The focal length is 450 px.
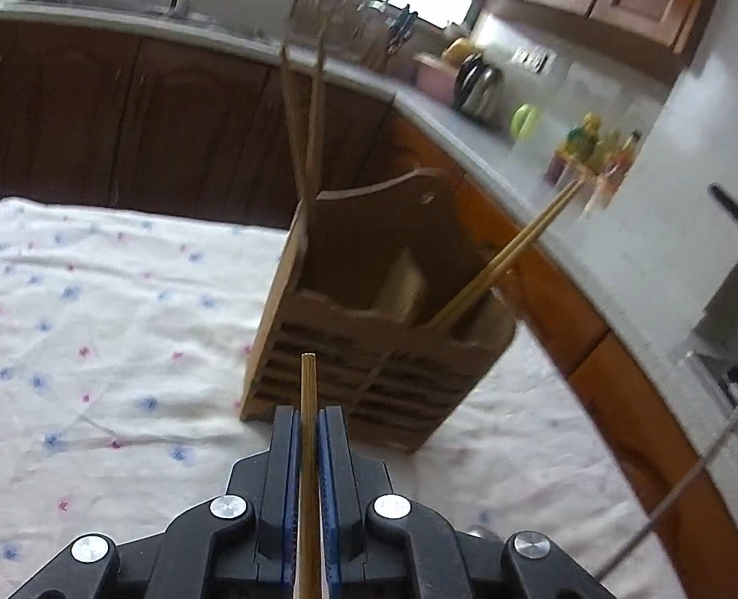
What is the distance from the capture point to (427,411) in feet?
0.750

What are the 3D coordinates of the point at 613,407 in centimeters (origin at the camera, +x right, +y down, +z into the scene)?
(29.6, 12.9, 49.1)

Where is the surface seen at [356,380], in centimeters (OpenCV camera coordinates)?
(-0.5, 3.7, 21.3)

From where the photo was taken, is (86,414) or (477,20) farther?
(477,20)

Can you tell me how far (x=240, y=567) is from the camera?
6.5cm

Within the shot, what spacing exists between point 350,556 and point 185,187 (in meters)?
1.132

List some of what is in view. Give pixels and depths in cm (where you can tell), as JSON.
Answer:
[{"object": "held metal utensil", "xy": [703, 462]}, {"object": "wooden utensil holder", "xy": [361, 361], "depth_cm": 20.6}, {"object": "flowered tablecloth", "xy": [69, 361], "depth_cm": 20.1}]

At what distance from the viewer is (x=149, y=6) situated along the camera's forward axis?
1111 mm

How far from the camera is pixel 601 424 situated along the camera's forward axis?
50.3 cm

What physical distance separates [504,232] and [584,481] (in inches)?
20.52

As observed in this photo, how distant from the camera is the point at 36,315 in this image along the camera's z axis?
210 mm

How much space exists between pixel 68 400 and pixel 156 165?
3.168 ft

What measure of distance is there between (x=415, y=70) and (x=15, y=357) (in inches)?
60.86

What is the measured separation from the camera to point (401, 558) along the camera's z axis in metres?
0.070

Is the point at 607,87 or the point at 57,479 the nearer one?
the point at 57,479

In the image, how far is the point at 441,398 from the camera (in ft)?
0.733

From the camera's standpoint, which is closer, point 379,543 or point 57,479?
point 379,543

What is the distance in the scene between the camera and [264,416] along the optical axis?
0.737ft
